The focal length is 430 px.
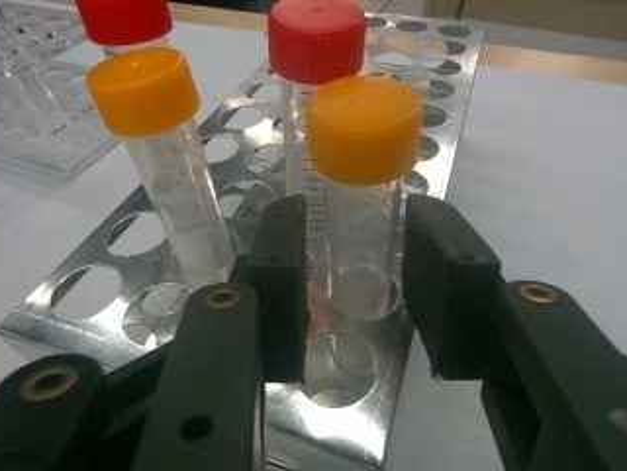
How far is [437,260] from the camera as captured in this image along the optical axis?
7.9 cm

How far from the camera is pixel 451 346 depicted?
0.079m

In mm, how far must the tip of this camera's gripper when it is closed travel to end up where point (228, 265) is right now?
36

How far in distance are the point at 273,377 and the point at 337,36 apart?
67 millimetres

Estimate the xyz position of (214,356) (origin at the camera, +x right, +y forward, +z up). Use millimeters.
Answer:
(-13, 58, -16)

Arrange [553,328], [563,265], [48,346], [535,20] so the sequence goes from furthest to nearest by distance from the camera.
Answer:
[535,20], [563,265], [48,346], [553,328]

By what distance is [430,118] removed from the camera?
6.70 inches

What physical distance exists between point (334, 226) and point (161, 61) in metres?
0.049

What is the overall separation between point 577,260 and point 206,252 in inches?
7.48

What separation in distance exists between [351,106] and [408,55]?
0.549 feet

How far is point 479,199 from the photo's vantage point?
0.811 ft

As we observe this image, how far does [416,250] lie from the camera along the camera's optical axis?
3.51 inches

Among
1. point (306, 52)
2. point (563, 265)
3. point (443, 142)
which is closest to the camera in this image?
point (306, 52)

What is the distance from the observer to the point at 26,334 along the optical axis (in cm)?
10.9

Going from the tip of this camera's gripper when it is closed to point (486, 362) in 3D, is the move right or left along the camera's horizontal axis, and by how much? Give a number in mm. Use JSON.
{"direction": "right", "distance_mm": 20}

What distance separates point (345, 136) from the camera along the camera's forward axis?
6.4 cm

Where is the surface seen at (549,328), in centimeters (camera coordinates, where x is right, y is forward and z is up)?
(3.5, 6.3, -1.4)

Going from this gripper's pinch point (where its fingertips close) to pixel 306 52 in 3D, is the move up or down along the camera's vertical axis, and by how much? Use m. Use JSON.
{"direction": "up", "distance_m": 0.043}

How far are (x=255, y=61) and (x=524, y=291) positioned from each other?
364mm

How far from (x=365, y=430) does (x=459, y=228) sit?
0.153ft

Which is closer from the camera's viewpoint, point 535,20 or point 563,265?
point 563,265

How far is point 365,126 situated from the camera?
0.063 meters

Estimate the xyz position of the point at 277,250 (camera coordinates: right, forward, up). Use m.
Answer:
(-0.006, 0.077, -0.003)

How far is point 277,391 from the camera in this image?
96 mm

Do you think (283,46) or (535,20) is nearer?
(283,46)

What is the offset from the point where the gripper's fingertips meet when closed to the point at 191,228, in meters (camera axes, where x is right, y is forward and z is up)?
(-0.044, 0.000, 0.008)

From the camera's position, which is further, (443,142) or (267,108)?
(267,108)
